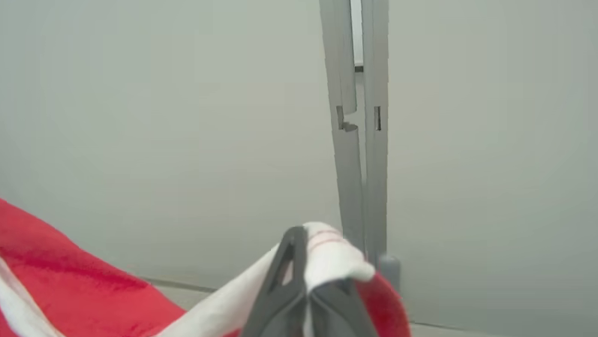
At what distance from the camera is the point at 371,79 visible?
0.507 meters

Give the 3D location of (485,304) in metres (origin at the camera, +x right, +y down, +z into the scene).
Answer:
(0.317, 0.231, 0.609)

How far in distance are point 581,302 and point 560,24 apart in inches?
16.45

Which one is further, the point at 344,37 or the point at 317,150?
the point at 317,150

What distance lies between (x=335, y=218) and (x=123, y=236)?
0.514 meters

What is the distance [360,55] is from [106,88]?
0.442m

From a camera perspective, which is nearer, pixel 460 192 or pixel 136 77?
pixel 460 192

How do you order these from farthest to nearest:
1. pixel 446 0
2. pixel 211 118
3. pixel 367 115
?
pixel 211 118 → pixel 367 115 → pixel 446 0

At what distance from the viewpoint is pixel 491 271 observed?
1.895ft

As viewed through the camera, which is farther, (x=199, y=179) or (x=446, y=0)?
(x=199, y=179)

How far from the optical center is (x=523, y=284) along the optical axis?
1.867ft

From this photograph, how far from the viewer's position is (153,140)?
2.206 ft

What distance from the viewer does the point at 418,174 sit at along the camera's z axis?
546 mm

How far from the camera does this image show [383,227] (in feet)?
1.989

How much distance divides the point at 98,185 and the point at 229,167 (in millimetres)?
333

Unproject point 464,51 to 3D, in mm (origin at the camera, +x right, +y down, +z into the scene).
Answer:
(198, -139, 460)

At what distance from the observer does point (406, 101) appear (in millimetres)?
507

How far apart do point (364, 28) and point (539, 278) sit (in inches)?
17.91

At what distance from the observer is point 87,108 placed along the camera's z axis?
688 millimetres

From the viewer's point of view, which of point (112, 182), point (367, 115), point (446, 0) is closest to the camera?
point (446, 0)

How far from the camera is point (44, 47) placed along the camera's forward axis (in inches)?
25.73

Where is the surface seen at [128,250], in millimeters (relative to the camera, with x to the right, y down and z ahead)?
(-402, 193, 847)

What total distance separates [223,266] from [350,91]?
461mm
